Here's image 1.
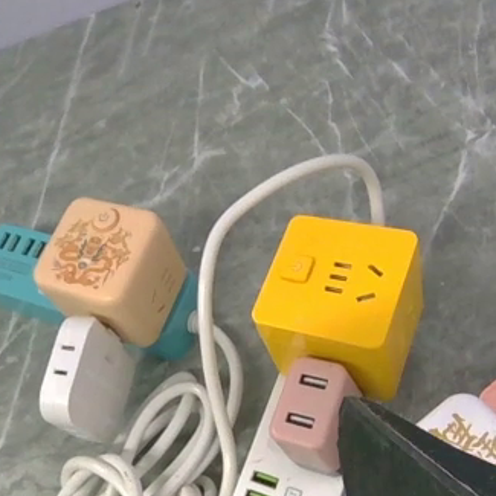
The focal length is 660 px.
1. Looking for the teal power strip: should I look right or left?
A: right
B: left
B
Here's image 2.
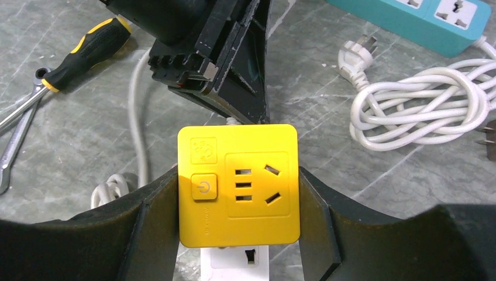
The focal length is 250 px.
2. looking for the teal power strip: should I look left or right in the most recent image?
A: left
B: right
B
